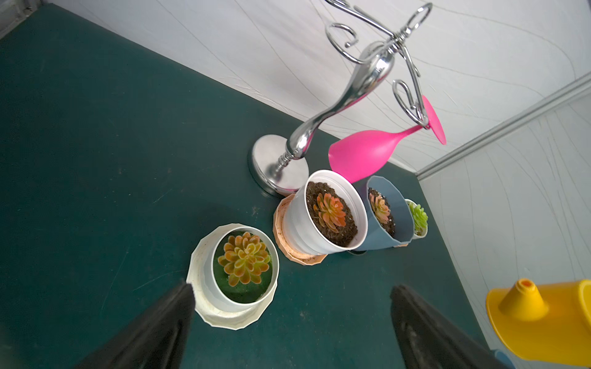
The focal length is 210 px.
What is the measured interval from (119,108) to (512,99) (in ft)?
3.213

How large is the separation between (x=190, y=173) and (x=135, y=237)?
4.70 inches

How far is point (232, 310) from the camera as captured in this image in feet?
0.838

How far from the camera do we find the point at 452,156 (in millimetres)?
784

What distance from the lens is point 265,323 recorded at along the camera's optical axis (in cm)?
31.2

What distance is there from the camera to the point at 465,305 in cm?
61.6

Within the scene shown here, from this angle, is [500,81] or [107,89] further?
[500,81]

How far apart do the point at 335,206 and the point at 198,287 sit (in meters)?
0.225

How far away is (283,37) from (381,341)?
62.5cm

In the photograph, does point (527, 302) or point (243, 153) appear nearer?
point (527, 302)

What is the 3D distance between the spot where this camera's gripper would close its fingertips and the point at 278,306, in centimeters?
27.8

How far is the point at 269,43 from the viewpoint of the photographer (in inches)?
18.55

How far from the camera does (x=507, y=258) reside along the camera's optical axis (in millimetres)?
628

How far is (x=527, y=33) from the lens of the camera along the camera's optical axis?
457 millimetres

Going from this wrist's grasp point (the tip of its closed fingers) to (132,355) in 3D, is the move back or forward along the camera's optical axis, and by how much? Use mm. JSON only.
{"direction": "back", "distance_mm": 37}

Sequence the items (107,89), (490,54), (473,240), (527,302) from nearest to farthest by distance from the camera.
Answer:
(527,302), (107,89), (490,54), (473,240)

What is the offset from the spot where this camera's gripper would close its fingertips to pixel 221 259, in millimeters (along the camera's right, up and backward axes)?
(-86, -41, -155)

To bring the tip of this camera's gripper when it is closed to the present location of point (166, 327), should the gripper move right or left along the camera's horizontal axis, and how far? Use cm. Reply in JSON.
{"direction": "left", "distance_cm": 4.5}

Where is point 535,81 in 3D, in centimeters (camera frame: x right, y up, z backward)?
(66.5, 24.8, -56.6)

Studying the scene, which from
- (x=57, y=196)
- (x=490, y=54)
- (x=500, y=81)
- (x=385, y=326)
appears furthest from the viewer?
(x=500, y=81)

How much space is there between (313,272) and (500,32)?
0.626m

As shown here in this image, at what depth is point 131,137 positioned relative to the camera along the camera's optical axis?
0.336m

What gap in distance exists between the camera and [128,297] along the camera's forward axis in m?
0.247

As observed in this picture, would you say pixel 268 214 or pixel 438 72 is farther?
pixel 438 72

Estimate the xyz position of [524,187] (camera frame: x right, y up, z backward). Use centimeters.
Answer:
(69.9, -2.8, -62.5)

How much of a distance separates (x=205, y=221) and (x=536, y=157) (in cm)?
91.7

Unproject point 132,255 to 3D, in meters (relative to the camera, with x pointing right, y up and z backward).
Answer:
(-0.207, -0.094, -0.267)
